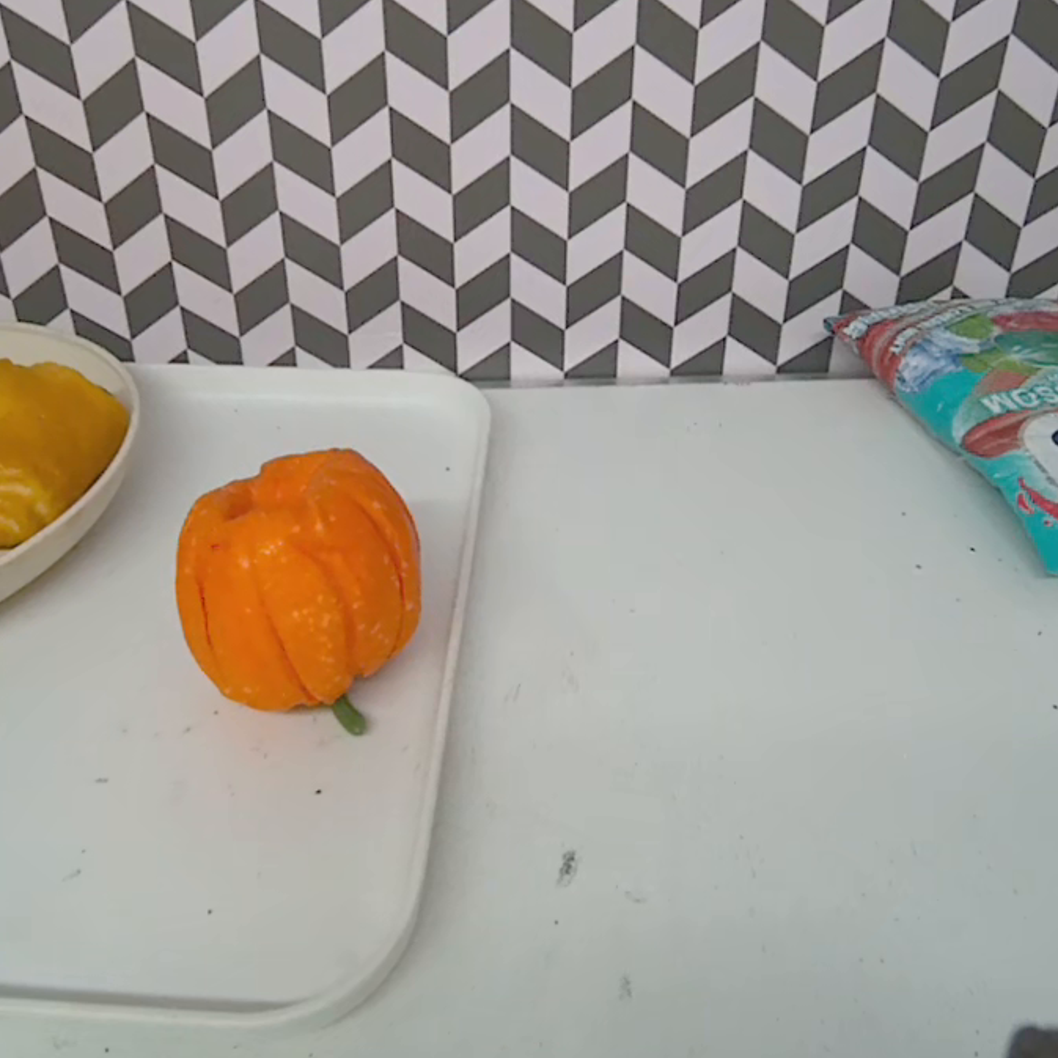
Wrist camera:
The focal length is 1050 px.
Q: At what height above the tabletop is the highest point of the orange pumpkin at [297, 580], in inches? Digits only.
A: 2.5
